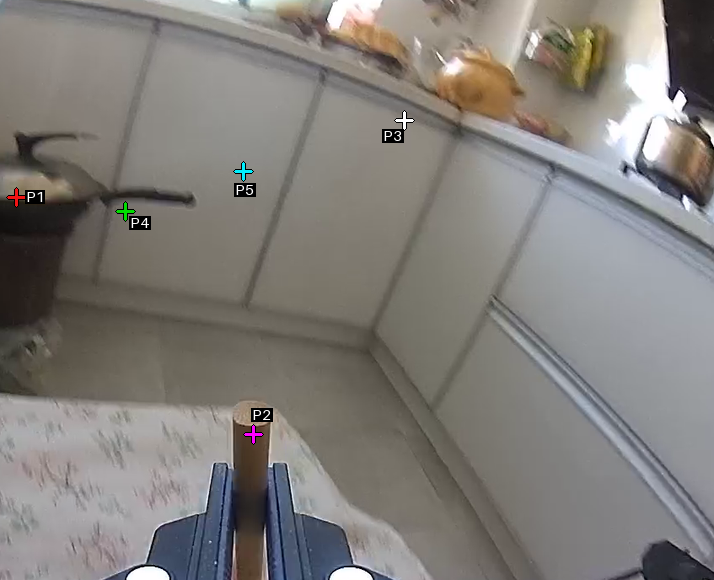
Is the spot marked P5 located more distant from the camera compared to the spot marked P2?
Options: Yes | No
Yes
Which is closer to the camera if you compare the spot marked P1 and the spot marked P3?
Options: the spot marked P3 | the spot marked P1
the spot marked P1
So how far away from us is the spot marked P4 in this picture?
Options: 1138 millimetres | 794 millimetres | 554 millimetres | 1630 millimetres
1138 millimetres
